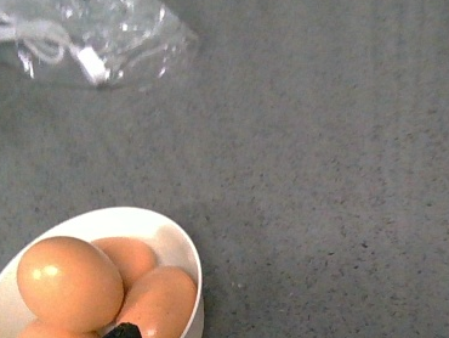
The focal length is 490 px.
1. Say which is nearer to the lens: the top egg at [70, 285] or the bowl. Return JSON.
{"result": "top egg"}
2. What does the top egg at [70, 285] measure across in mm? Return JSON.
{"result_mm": 47}
